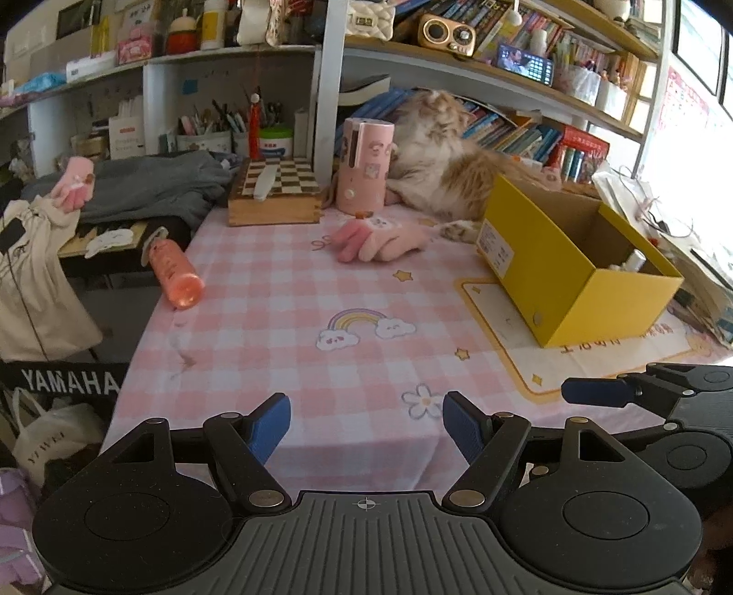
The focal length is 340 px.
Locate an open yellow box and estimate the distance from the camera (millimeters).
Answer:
(572, 265), 300 millimeters

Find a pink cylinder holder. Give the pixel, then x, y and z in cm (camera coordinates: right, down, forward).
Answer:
[363, 167], at (-0.7, -23.5, 51.2)

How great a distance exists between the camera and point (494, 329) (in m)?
0.366

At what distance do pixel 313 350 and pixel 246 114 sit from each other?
730mm

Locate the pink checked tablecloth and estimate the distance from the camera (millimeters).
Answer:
(293, 320), 339 millimeters

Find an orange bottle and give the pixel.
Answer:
(173, 269)

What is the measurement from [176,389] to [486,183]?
56.5 centimetres

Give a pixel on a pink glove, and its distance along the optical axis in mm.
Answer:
(380, 240), 426 mm

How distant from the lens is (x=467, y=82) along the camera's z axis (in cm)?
77.0

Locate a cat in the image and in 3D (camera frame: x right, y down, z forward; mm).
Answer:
[457,160], at (171, -295, 591)

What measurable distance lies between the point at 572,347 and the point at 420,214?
0.367m

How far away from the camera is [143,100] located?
56.4 cm

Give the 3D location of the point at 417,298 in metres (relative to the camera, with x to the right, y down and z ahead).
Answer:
(0.057, -0.019, 0.394)

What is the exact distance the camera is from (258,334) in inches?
12.46

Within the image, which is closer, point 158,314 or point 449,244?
point 158,314

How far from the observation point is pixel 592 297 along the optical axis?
0.301 m

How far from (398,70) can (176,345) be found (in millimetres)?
864

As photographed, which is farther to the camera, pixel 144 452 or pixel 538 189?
pixel 538 189

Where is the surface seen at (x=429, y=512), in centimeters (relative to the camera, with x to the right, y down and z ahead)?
(1.1, 3.7, 5.6)

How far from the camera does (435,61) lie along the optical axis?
611mm

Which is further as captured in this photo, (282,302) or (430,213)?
(430,213)

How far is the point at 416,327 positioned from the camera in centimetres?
35.3

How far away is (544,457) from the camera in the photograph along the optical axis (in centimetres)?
8.4
